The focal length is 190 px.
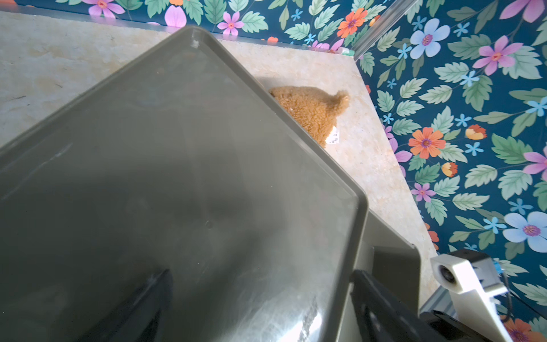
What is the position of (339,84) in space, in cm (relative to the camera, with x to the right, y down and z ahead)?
(23.2, -25.5, 59.2)

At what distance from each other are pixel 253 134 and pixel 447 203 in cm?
70.4

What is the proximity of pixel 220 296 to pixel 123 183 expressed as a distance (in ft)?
0.247

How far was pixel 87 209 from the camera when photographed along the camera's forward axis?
0.089m

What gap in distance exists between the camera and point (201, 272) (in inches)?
3.98

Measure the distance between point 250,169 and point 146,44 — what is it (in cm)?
38.9

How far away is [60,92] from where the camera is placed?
284mm

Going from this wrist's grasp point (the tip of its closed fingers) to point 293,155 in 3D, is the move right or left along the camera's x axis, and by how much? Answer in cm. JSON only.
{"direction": "right", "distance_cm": 2.3}

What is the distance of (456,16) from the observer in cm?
47.6

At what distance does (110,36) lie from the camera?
1.112 feet

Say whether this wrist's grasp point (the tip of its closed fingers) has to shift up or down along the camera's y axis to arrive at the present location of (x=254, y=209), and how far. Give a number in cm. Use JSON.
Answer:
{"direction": "up", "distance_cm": 2.8}

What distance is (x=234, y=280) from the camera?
4.24 inches

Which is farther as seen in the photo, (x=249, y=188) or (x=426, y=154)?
(x=426, y=154)

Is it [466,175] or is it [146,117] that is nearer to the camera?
[146,117]

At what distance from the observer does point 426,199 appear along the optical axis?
0.603 m

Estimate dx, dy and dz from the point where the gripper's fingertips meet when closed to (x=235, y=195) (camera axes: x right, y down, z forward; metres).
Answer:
(-0.019, -0.037, 0.026)

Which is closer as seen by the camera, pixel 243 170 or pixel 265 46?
pixel 243 170

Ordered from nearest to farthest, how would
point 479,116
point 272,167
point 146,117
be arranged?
point 146,117, point 272,167, point 479,116

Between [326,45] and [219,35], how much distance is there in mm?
361

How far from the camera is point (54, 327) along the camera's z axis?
0.244 ft

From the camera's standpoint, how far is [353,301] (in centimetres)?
9.8

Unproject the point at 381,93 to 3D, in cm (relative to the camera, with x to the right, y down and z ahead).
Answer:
(40.0, -25.4, 65.5)

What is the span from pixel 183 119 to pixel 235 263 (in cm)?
8.8

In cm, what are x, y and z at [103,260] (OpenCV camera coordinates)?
(-7.3, 3.7, 8.6)

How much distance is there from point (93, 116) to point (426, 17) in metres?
0.777

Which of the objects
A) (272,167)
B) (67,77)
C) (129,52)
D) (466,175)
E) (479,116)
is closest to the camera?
(272,167)

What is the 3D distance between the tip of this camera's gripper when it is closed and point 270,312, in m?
0.032
